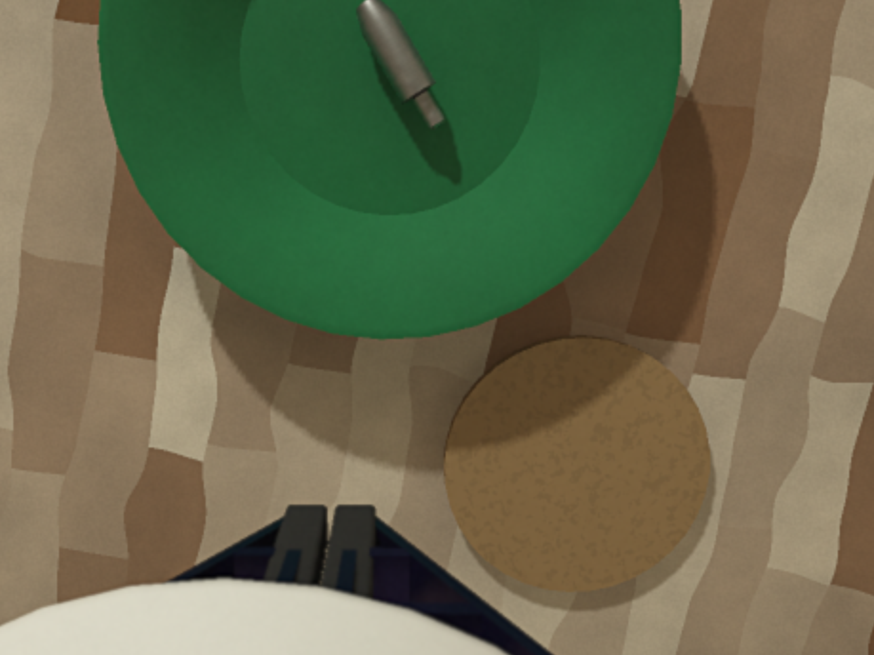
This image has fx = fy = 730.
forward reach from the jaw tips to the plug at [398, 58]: 11 cm
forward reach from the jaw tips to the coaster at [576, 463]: 12 cm
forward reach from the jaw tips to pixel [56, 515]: 12 cm
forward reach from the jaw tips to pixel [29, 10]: 12 cm
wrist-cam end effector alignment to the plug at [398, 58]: 1 cm to the right, 9 cm up
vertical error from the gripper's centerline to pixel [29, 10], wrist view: 10 cm up
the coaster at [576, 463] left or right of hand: right
